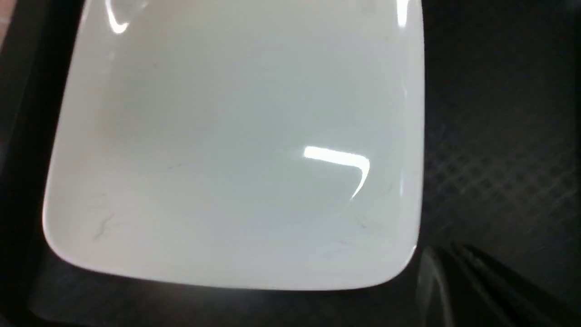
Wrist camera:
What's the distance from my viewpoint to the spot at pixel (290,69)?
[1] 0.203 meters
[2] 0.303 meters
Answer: 2
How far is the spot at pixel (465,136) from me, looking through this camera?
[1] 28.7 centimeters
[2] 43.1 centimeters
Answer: 1
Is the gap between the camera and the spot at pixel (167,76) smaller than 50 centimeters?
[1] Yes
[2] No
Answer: 1
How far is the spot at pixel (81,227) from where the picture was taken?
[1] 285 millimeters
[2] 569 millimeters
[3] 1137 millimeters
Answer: 1
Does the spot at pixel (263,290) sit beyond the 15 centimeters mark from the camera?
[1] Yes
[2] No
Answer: 1
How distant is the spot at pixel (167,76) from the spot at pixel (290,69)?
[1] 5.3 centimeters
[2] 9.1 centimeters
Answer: 2
